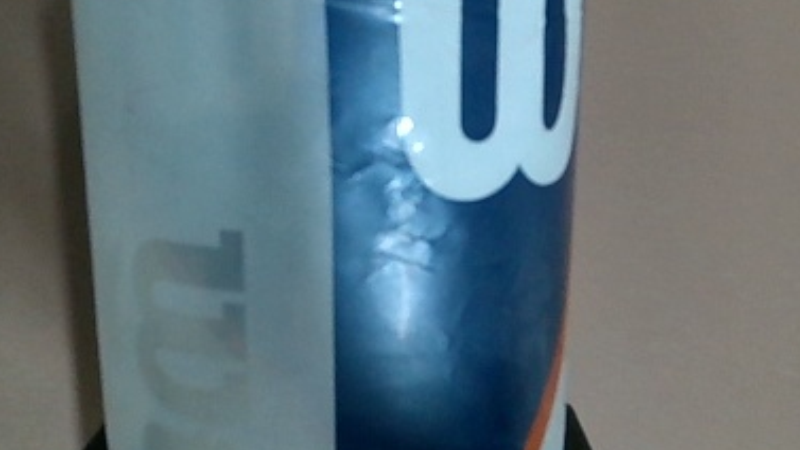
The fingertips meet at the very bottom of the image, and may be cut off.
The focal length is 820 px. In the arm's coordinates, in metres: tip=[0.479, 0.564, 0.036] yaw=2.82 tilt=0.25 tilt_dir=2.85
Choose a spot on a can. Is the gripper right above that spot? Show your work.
Can: pixel (329, 139)
Going straight down, the gripper lands at: (343, 440)
Error right in the image: about -0.011 m
Error up in the image: about 0.066 m
Image right, in the arm's axes = (cos(yaw), sin(yaw)) = (cos(2.82), sin(2.82)) = (-0.949, 0.316)
Image up, in the arm's axes = (-sin(yaw), cos(yaw)) = (-0.316, -0.949)
Move = error right * image right + error up * image up = -0.011 * (-0.949, 0.316) + 0.066 * (-0.316, -0.949) = (-0.010, -0.066) m
Goal = tip + move = (0.479, 0.564) + (-0.010, -0.066) = (0.469, 0.498) m
Distance to move = sqrt((-0.010)^2 + (-0.066)^2) = 0.067 m
Lined up (within 0.02 m)? 0.067 >= 0.02, so no
